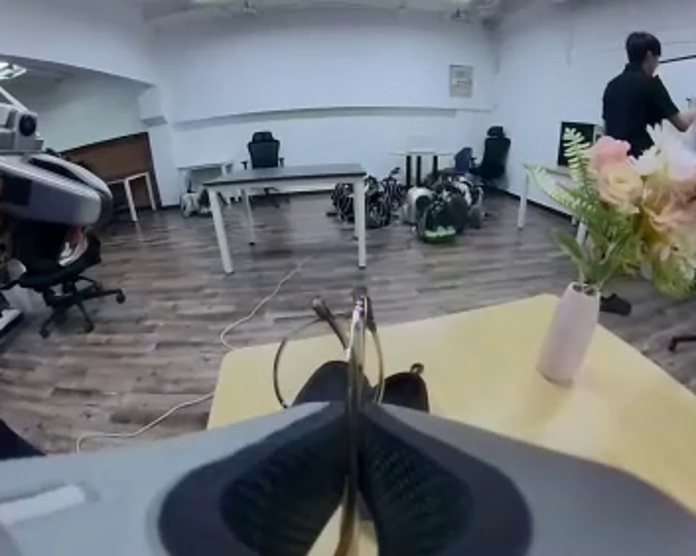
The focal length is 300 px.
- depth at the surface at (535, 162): 3.89 m
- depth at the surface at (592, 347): 0.38 m
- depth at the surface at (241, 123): 4.34 m
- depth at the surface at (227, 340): 1.64 m
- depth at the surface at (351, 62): 4.06 m
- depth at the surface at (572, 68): 2.73 m
